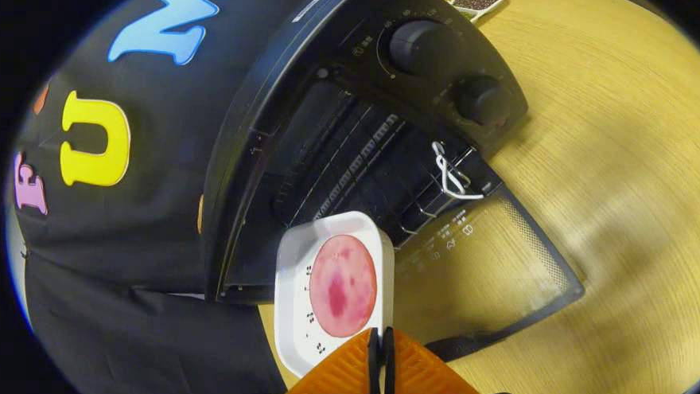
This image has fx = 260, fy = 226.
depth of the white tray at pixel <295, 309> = 22 centimeters
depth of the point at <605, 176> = 11 centimeters
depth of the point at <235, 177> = 15 centimeters
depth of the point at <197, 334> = 52 centimeters
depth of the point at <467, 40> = 11 centimeters
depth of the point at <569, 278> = 12 centimeters
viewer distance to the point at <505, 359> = 13 centimeters
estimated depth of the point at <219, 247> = 18 centimeters
